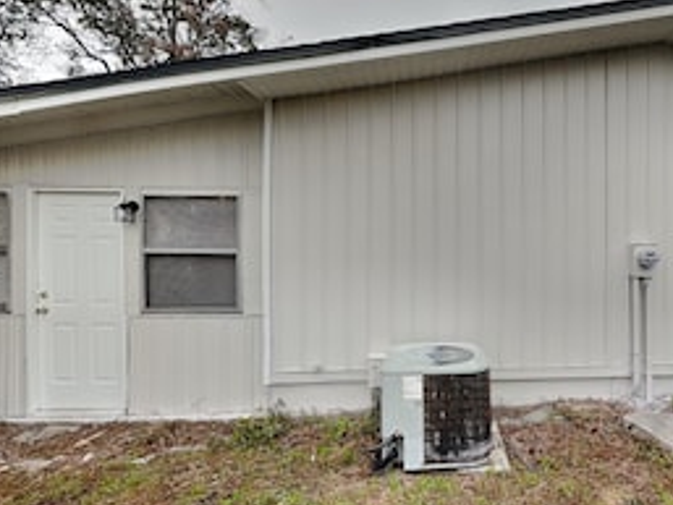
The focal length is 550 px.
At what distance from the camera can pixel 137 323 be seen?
5.11 metres

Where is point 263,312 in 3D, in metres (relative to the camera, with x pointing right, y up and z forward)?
(-0.49, -0.51, 4.88)

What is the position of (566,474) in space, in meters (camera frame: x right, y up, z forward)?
(1.57, -1.46, 3.35)

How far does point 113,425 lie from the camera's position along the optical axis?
504 cm

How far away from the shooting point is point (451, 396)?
3551mm

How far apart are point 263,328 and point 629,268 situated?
3.23m

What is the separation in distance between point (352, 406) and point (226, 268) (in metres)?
1.63

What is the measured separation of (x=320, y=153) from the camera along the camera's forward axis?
4740 mm

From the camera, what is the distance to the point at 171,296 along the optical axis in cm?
512

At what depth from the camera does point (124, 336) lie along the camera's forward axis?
5.12m

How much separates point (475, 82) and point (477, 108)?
0.76 feet

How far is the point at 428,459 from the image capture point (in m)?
3.56

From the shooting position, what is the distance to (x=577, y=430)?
4.02m

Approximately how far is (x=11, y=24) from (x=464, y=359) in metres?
10.7

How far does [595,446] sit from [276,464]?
7.55 feet

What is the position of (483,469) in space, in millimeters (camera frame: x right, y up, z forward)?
(1041, -1443, 3508)

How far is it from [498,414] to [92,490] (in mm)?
2946

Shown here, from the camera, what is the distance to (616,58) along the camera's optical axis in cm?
437
